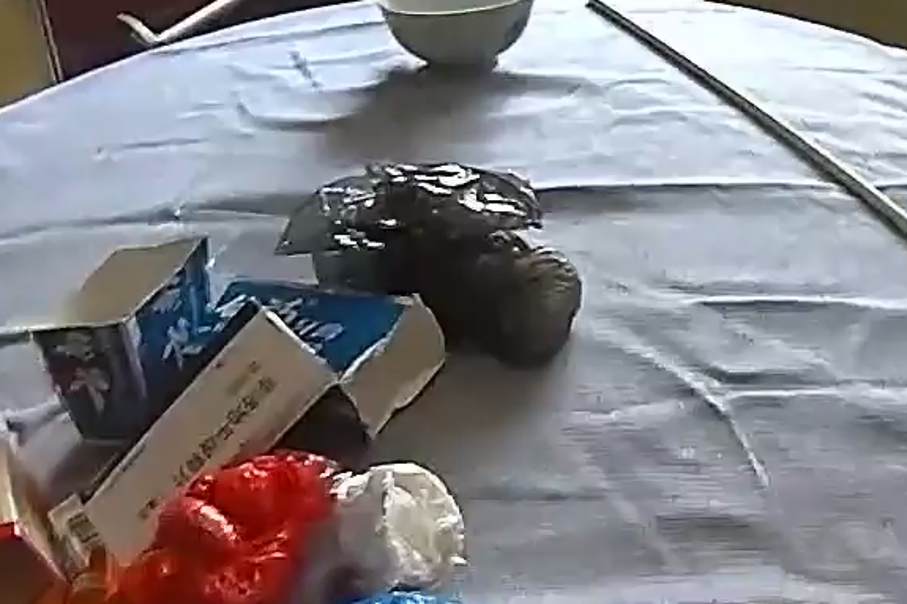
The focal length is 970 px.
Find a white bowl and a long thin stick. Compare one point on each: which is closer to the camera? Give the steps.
White bowl: at (456, 16), depth ≈ 62.1 cm
Long thin stick: at (836, 174), depth ≈ 51.9 cm
Depths: 51.9 < 62.1
Answer: long thin stick
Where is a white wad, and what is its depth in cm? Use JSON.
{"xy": [406, 518], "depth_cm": 31.4}
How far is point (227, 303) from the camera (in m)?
0.396
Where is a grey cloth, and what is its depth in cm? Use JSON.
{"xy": [768, 486], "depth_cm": 34.4}
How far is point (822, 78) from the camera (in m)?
0.631
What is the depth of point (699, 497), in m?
0.344
